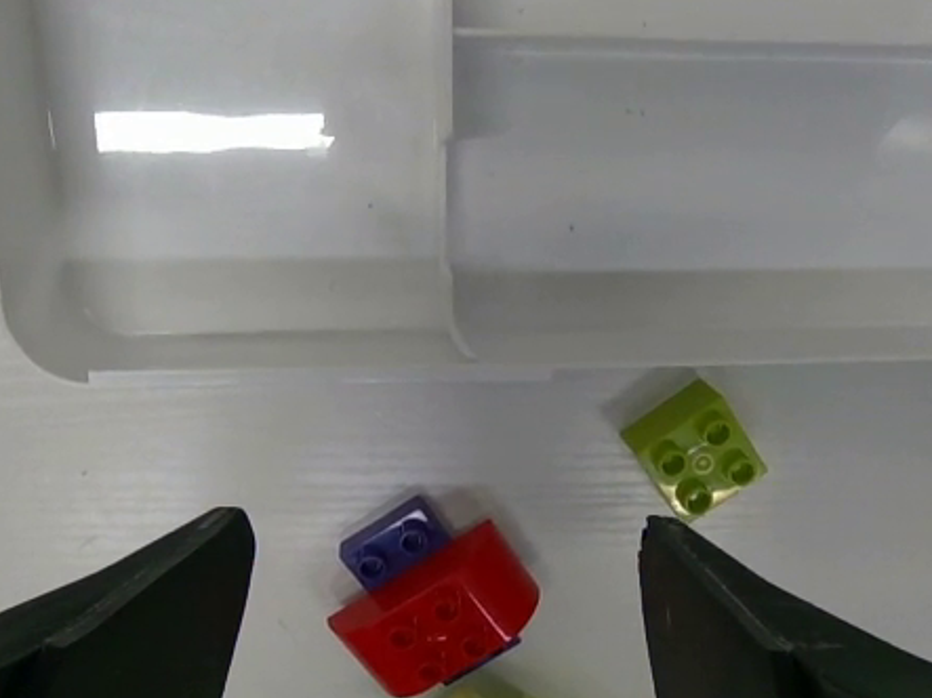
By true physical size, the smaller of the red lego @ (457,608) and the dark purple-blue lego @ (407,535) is the dark purple-blue lego.
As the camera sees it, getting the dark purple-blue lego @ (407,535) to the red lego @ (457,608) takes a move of 0.6 inches to the right, 0.8 inches down and 0.3 inches back.
